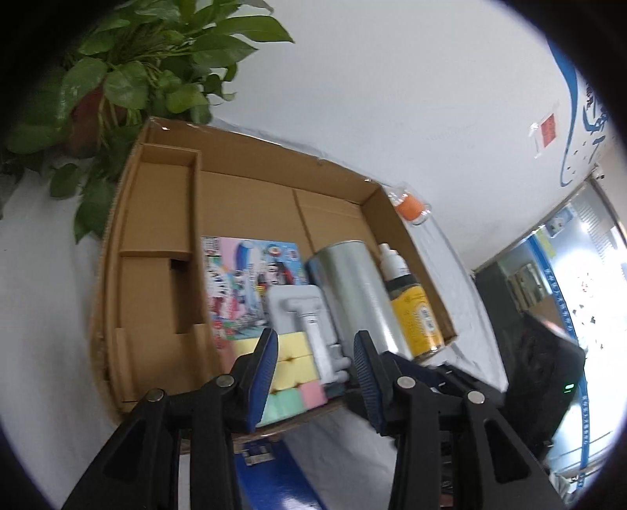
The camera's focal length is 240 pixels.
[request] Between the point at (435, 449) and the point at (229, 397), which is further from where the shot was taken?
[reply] the point at (229, 397)
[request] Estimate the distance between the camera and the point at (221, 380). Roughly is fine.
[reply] 7cm
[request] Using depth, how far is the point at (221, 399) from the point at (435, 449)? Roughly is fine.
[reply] 7cm
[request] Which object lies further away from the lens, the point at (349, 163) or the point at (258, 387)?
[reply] the point at (349, 163)
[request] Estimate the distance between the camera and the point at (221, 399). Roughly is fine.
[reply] 6cm
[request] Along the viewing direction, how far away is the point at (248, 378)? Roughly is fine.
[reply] 8cm
